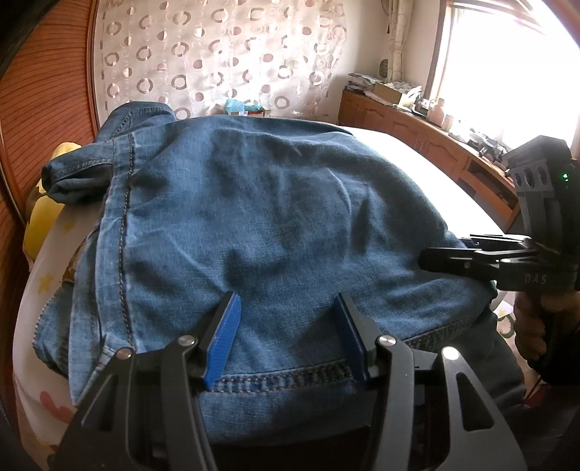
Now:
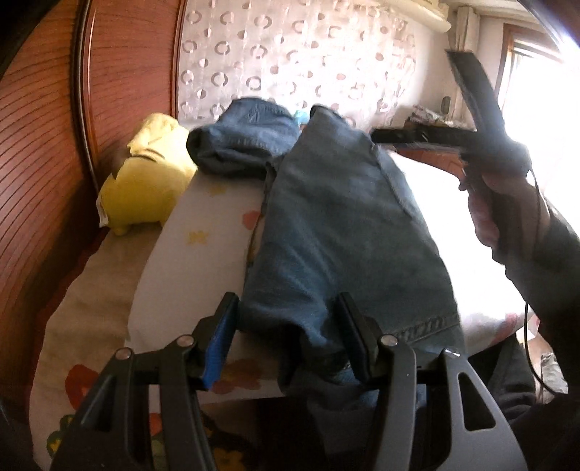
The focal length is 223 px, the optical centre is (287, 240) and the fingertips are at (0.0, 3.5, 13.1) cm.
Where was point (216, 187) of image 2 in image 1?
[71, 220]
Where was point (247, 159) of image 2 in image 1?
[89, 183]
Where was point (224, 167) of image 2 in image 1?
[71, 198]
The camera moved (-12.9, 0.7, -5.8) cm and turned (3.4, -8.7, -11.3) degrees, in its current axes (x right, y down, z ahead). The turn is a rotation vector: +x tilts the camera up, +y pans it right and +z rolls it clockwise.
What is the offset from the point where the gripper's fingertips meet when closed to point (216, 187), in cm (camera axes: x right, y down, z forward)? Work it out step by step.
Same point in image 1: (71, 220)
Lens distortion: too large to triangulate
Depth by eye ~ 25.9 cm
Right of the camera ~ -8.8 cm
Down from the camera ~ -6.5 cm
From the fingertips = (right, down, depth) - fingertips = (-8.8, -6.5, 25.9) - (0.0, 3.5, 13.1) = (-8.8, -10.0, 12.8) cm
Between the fingers? no
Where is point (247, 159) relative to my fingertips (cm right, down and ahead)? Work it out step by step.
Same point in image 1: (89, 183)
Lens distortion: too large to triangulate
Depth by eye ~ 25.3 cm
Right of the camera ~ -4.8 cm
Down from the camera ~ -9.7 cm
From the fingertips = (right, down, depth) - fingertips = (-4.8, -9.7, 25.3) - (0.0, 3.5, 13.1) = (-4.8, -13.2, 12.2) cm
Between the fingers? no
